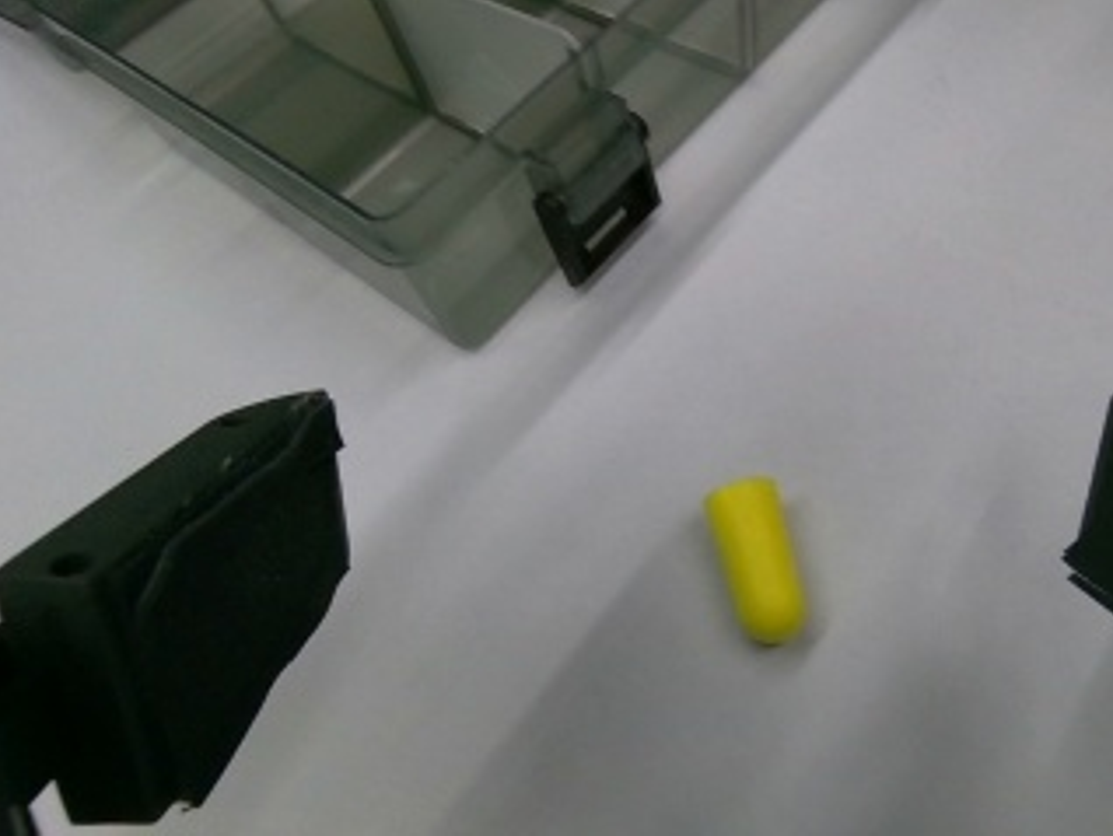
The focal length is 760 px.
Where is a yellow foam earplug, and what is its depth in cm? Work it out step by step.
Position in the image: (743, 505)
Edges: (738, 484), (777, 641)
Apparent span = sqrt((777 - 738)^2 + (641 - 484)^2) = 162 px
Real span ≈ 2.5 cm
Depth = focal length * real span / apparent span = 760 * 2.5 / 162 = 11.7 cm
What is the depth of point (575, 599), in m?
0.129
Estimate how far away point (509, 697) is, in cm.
12.3
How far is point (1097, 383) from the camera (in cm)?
13.4
